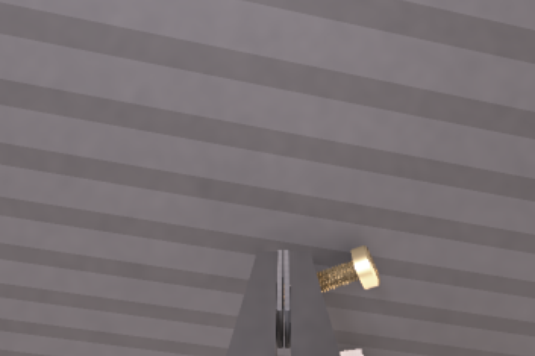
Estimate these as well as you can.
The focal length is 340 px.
Question: Distance between end-effector fingertips and the surface at x=155, y=37? Answer in a sentence.
Answer: The surface at x=155, y=37 lies roughly 3.4 inches from the fingertips.

Question: Quick sanity check: is the bolt closer than 2 inches to the end effector tips? Write 1 for yes and 0 for no.
Answer: 1

Question: To get the tool pointing straight at the surface at x=394, y=285, which way do I go and by how much? Answer in a sentence.
Answer: To face the surface at x=394, y=285 head-on, the hand should translate 1.9 inches to the right and 1.0 inches down.

Question: With 1.2 inches more along my pointing direction, would I still be short of the surface at x=394, y=285? Write 1 for yes and 0 for no.
Answer: 0

